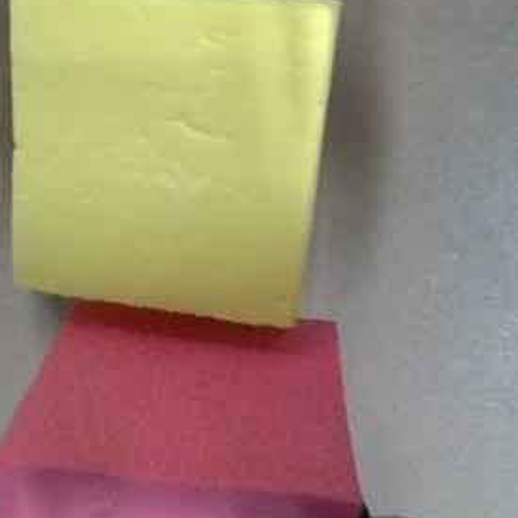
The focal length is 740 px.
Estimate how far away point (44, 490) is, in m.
0.121
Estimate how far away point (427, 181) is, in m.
0.191
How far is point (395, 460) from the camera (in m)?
0.215
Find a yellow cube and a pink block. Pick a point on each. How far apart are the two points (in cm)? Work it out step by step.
Yellow cube: pixel (169, 103), depth ≈ 13.7 cm
Pink block: pixel (177, 492), depth ≈ 12.0 cm
Offset across the image ≈ 6.6 cm
Depth offset = 13.7 - 12.0 = 1.7 cm
Straight-line distance = √(offset across the image² + depth offset²) = √(6.6² + 1.7²) = 6.8 cm
